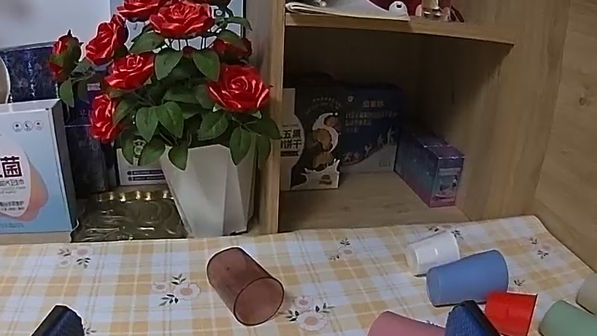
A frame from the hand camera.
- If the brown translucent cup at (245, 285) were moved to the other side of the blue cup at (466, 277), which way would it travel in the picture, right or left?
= right
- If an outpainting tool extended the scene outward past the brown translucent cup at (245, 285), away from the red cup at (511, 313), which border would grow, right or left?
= left
